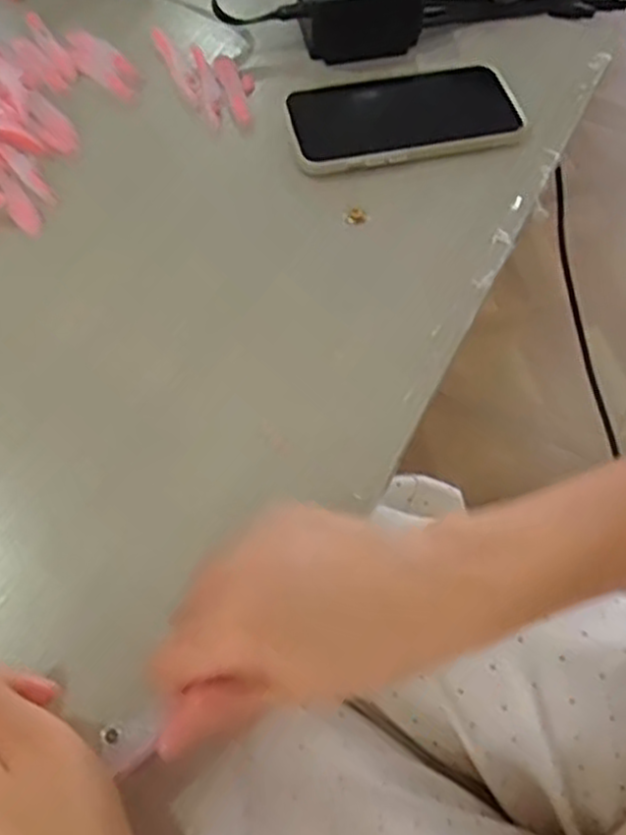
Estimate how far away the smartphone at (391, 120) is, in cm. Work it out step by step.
Edges: (290, 136), (517, 102)
Actual span across the view ≈ 14.8 cm
Span in the image = √((517 − 290)² + (136 − 102)²) = 230 px
Focal length ≈ 780 px
Depth = focal length × actual span / span in the image = 780 × 14.8 / 230 = 50.2 cm
